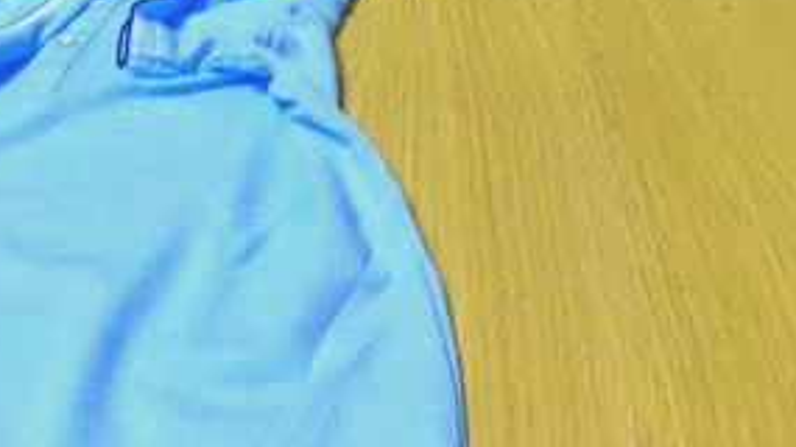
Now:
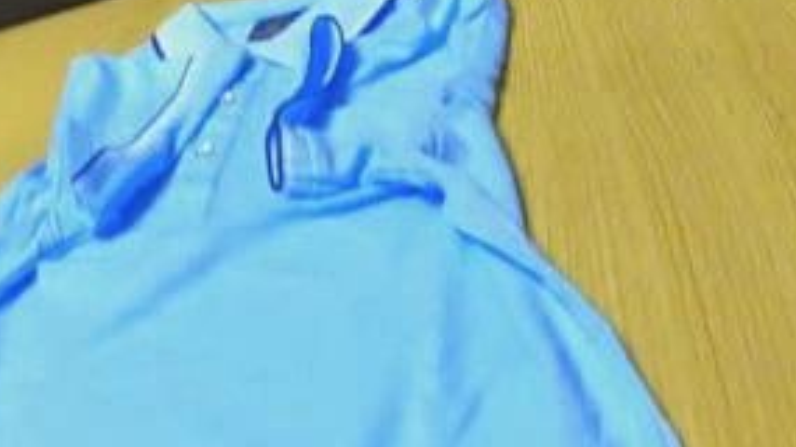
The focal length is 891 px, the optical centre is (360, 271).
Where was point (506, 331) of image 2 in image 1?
[301, 184]
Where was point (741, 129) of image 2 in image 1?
[558, 57]
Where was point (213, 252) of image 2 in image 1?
[53, 116]
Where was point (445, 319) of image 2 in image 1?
[248, 171]
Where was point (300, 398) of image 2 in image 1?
[100, 230]
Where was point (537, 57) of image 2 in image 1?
out of view
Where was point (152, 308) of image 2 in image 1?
out of view
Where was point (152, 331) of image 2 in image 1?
out of view
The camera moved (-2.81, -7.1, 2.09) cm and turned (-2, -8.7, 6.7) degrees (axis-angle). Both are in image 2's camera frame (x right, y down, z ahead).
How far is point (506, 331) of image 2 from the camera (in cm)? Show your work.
In image 1: (301, 184)
Lens distortion: too large to triangulate
Estimated depth: about 31.0 cm
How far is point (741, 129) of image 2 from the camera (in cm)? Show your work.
In image 1: (558, 57)
Lens distortion: too large to triangulate
Estimated depth: about 35.9 cm
